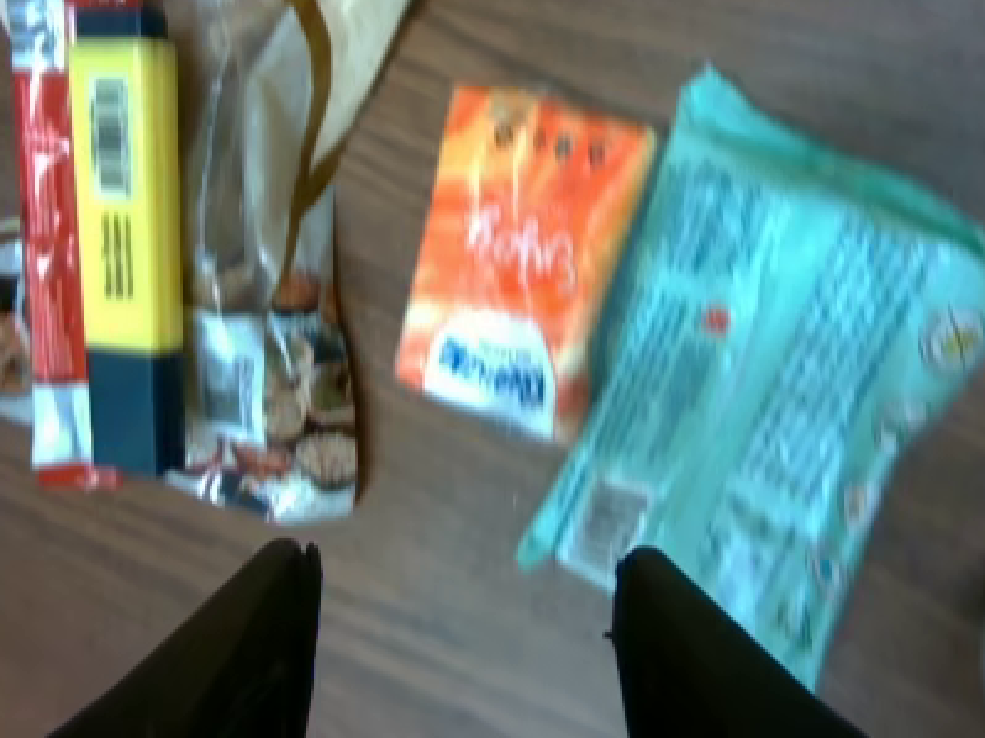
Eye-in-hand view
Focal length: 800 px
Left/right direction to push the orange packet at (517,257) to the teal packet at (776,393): right.
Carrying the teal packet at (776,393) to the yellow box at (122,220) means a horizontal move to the left in the frame.
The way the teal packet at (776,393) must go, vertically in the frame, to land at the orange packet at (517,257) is up.
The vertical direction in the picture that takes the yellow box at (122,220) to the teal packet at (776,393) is down.
